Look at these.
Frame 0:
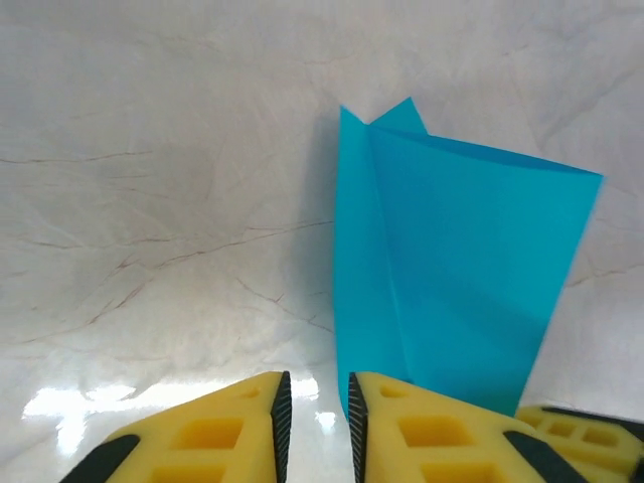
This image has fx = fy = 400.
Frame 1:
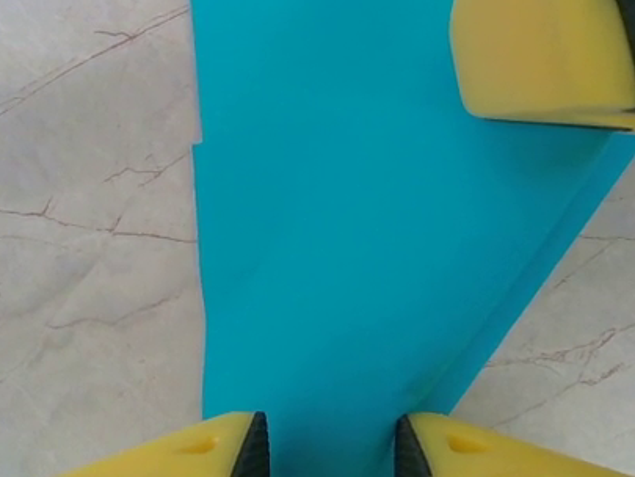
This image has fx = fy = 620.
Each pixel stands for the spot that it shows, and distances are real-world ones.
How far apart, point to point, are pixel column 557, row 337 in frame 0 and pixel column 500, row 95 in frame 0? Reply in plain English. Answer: The distance from pixel column 557, row 337 in frame 0 to pixel column 500, row 95 in frame 0 is 118 mm.
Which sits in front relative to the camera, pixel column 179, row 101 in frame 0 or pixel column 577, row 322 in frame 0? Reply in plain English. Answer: From the camera's viewpoint, the closer of pixel column 179, row 101 in frame 0 and pixel column 577, row 322 in frame 0 is pixel column 179, row 101 in frame 0.
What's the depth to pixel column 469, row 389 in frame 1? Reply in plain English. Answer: Seen from the camera, pixel column 469, row 389 in frame 1 lies at a depth of 112 mm.
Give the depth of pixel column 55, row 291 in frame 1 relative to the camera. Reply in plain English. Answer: Seen from the camera, pixel column 55, row 291 in frame 1 lies at a depth of 120 mm.
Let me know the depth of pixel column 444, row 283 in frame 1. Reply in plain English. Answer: The camera is separated from pixel column 444, row 283 in frame 1 by 113 mm.
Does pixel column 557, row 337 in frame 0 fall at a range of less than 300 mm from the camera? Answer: Yes
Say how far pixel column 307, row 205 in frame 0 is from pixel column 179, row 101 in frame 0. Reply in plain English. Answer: Taking depth into account, pixel column 307, row 205 in frame 0 and pixel column 179, row 101 in frame 0 are 51 mm apart.
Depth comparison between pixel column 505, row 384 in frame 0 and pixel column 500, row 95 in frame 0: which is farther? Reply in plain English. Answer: Given pixel column 505, row 384 in frame 0 and pixel column 500, row 95 in frame 0, the farther one from the lens is pixel column 500, row 95 in frame 0.
